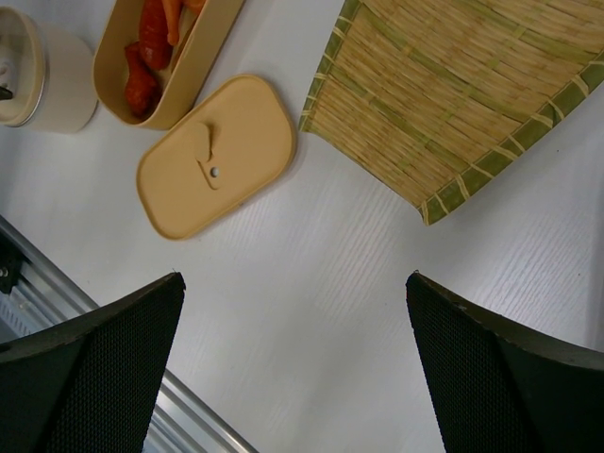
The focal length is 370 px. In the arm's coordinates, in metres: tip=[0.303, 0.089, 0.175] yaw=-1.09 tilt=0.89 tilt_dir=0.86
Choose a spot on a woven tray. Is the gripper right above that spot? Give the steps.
Woven tray: at (432, 92)
Spot straight below the gripper: (378, 243)
Error right in the picture ≈ 0.040 m
Error up in the picture ≈ 0.111 m
Picture right, in the arm's axes = (cos(yaw), sin(yaw)) = (cos(-1.09), sin(-1.09)) = (0.462, -0.887)
Picture up, in the arm's axes = (-sin(yaw), cos(yaw)) = (0.887, 0.462)
Move = error right * picture right + error up * picture up = 0.040 * (0.462, -0.887) + 0.111 * (0.887, 0.462) = (0.117, 0.016) m
Goal = tip + move = (0.303, 0.089) + (0.117, 0.016) = (0.420, 0.105) m
Length of the move = sqrt(0.117^2 + 0.016^2) = 0.118 m
Lined up (within 0.02 m)? 0.118 >= 0.02, so no
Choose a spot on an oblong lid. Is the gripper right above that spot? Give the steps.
Oblong lid: at (229, 148)
Spot straight below the gripper: (378, 243)
Error right in the picture ≈ -0.139 m
Error up in the picture ≈ 0.082 m
Picture right, in the arm's axes = (cos(yaw), sin(yaw)) = (cos(-1.09), sin(-1.09)) = (0.462, -0.887)
Picture up, in the arm's axes = (-sin(yaw), cos(yaw)) = (0.887, 0.462)
Move = error right * picture right + error up * picture up = -0.139 * (0.462, -0.887) + 0.082 * (0.887, 0.462) = (0.009, 0.161) m
Goal = tip + move = (0.303, 0.089) + (0.009, 0.161) = (0.312, 0.250) m
Length of the move = sqrt(0.009^2 + 0.161^2) = 0.161 m
Lined up (within 0.02 m)? 0.161 >= 0.02, so no
